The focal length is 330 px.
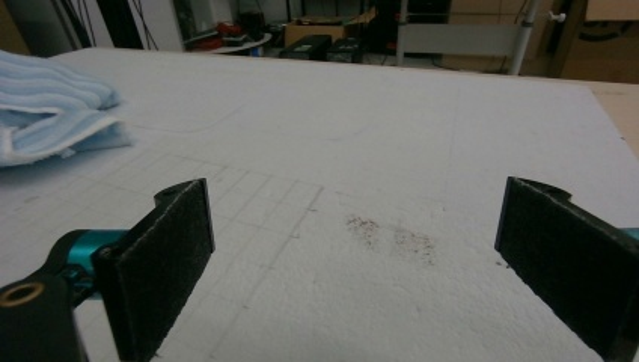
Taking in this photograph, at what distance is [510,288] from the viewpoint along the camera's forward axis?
147mm

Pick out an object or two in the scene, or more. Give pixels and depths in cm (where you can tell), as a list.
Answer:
- towel (51, 106)
- faint dark stain (392, 233): 18.0 cm

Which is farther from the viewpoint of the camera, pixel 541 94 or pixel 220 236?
pixel 541 94

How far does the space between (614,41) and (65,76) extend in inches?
92.82

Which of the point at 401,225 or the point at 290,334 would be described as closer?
the point at 290,334

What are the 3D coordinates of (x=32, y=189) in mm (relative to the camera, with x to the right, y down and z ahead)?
(-205, 6, 233)

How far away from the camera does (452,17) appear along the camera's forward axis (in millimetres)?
2080

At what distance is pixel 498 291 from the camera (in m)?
0.15

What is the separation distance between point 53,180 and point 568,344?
32.2cm

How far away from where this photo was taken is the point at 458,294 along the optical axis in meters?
0.15

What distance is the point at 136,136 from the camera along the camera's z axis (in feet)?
0.97

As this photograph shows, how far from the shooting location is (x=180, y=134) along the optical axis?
292mm

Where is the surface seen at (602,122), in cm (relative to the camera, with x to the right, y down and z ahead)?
(23.6, -4.8, 27.1)

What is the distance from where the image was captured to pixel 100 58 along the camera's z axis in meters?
0.55

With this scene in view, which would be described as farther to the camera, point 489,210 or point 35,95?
point 35,95

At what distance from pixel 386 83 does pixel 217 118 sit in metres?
0.19

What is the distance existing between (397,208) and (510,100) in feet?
0.69

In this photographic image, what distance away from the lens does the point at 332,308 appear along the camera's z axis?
144 millimetres
